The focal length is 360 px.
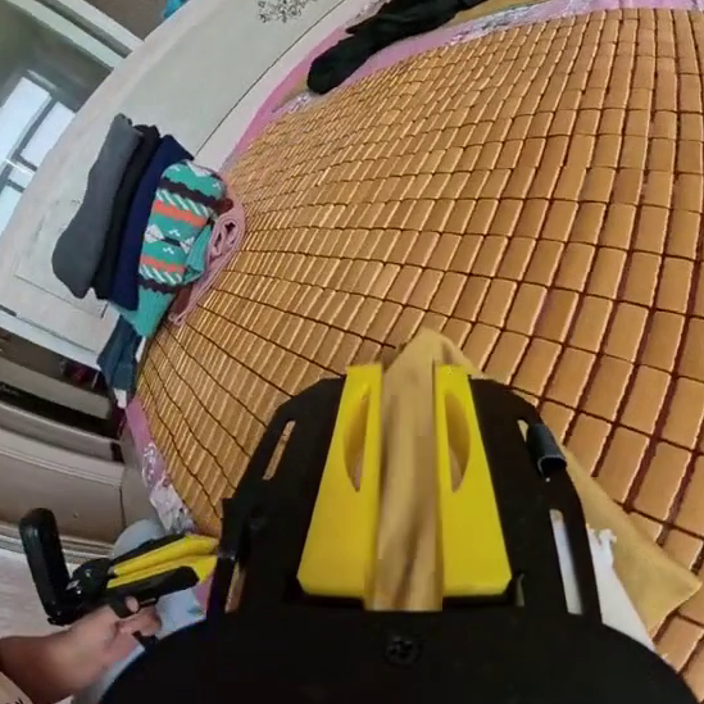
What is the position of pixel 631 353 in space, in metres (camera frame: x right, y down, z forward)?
(0.154, -0.001, 0.161)

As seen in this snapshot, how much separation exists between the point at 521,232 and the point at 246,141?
3.523ft

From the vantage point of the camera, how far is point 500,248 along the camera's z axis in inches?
9.87

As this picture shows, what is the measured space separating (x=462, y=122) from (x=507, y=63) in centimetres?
13.5

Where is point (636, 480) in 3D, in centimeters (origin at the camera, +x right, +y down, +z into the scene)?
(13.9, 6.3, 13.5)

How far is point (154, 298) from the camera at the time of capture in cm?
57.2

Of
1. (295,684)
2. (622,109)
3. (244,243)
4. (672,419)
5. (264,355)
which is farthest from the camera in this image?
(244,243)

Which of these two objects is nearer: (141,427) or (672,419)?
(672,419)

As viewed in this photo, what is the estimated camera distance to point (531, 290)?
221 millimetres

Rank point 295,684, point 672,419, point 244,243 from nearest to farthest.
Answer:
point 295,684, point 672,419, point 244,243

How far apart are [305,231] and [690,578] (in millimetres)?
494

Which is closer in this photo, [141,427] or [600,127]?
[600,127]

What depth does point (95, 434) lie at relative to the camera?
2308 mm

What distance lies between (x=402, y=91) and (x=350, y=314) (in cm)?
41.2

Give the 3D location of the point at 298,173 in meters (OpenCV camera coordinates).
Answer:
(-0.099, -0.307, 0.584)

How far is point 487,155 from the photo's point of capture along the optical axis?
0.300m

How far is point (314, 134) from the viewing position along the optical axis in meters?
0.644

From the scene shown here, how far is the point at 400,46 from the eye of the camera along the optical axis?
2.008 ft

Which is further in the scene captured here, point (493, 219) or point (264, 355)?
point (264, 355)

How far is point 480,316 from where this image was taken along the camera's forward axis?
240 millimetres

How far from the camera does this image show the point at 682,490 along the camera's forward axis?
117 millimetres

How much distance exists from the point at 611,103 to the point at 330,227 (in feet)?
1.089

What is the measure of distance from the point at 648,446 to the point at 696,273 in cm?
10.9
